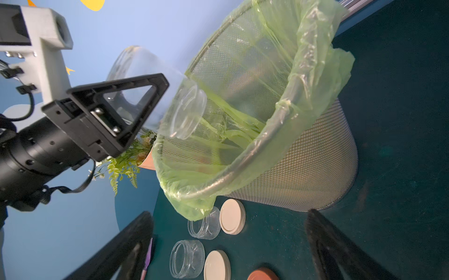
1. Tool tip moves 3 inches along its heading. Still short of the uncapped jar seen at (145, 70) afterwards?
yep
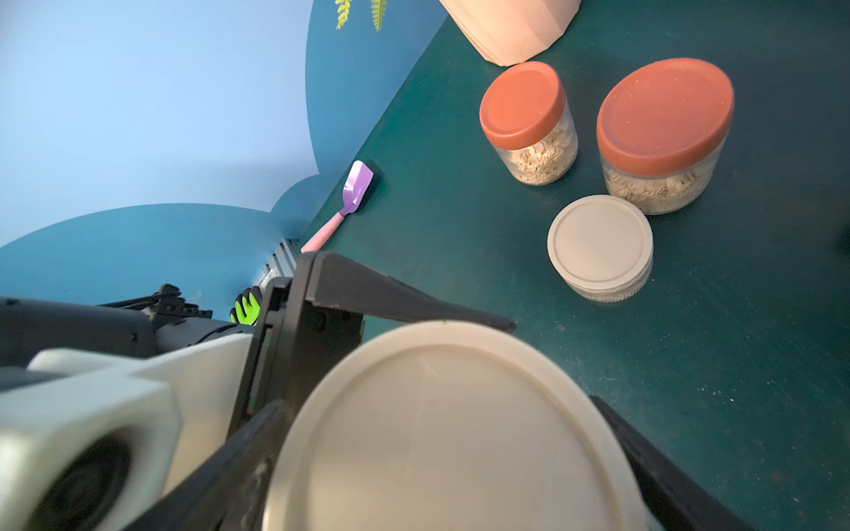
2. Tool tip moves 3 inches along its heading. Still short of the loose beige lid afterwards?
yep
